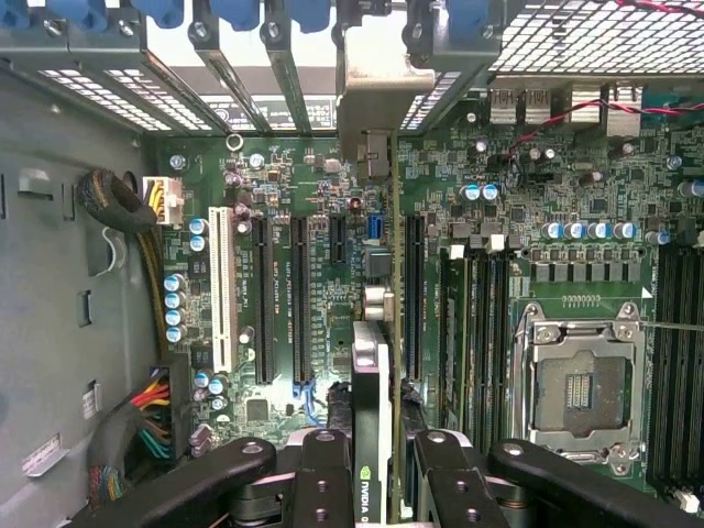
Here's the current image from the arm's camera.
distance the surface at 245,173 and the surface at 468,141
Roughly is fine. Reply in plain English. Roughly 12 cm in a straight line.
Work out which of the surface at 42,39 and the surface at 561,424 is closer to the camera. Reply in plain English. The surface at 42,39 is nearer the lens.
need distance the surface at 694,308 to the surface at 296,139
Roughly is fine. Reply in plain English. 24 cm or so.
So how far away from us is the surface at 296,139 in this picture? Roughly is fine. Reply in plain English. Its depth is about 23 cm.
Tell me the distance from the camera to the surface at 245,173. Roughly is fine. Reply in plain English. Somewhere near 23 cm.
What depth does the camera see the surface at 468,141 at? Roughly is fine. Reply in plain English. 23 cm or so.
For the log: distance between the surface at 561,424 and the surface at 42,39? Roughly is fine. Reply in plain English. Around 29 cm, point to point.
